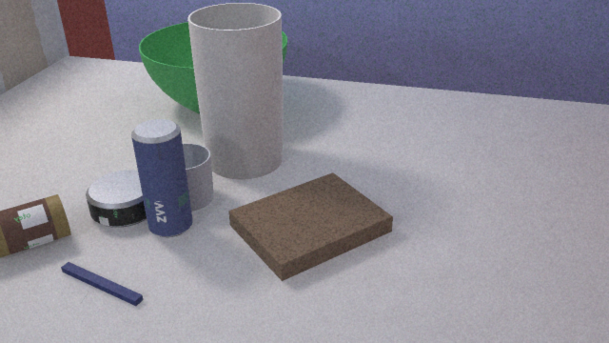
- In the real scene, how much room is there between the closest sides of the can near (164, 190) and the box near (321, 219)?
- 45 mm.
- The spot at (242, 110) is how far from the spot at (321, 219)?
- 178 mm.
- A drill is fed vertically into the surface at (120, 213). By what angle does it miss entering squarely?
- 90°.
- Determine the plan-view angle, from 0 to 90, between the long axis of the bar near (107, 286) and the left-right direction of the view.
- 29°.
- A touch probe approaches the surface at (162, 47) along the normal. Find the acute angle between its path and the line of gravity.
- 74°.
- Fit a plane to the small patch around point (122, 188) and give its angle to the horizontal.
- 0°.
